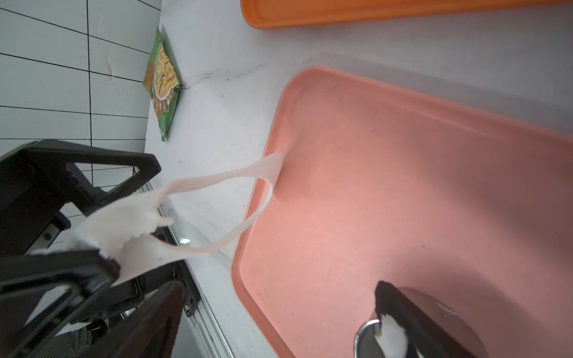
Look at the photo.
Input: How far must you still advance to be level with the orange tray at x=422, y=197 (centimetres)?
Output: roughly 5.3 cm
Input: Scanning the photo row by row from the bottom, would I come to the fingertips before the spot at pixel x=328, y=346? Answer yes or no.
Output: no
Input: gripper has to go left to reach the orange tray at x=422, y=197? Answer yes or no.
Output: no
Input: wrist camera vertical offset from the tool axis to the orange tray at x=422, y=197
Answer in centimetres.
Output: 1.9 cm up
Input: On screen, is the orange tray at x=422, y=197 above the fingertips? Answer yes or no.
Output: yes
